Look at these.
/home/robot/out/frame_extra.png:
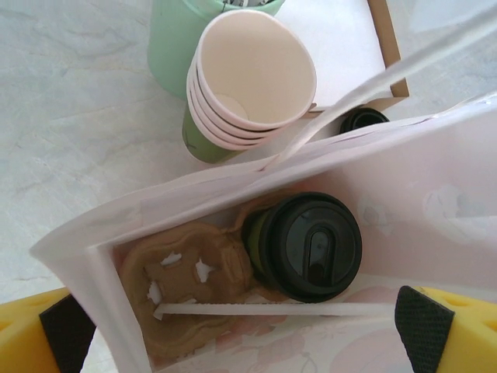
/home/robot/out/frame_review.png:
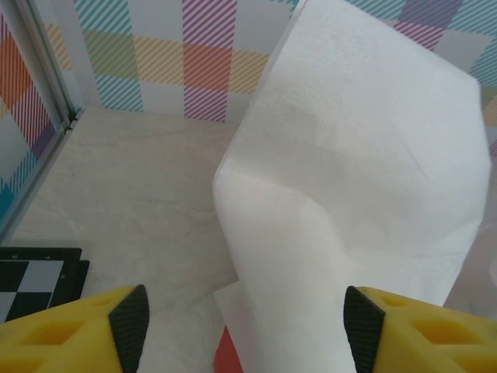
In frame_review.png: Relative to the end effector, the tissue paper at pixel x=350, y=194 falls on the right.
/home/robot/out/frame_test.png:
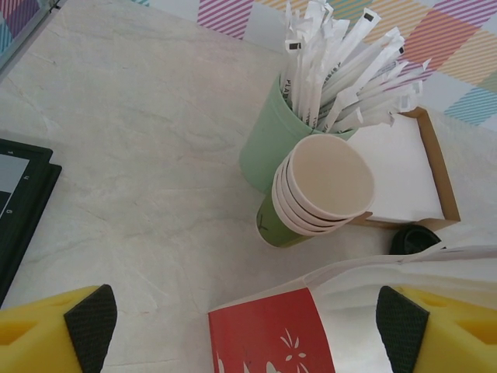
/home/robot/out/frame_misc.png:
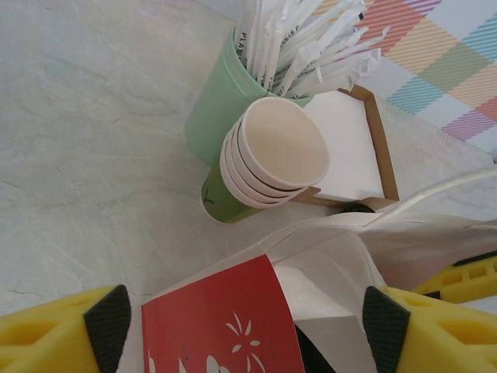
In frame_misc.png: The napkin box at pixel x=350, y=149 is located 43 cm from the end effector's fingertips.
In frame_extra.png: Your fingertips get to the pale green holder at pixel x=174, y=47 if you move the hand 6 cm to the left, 7 cm up and 23 cm forward.
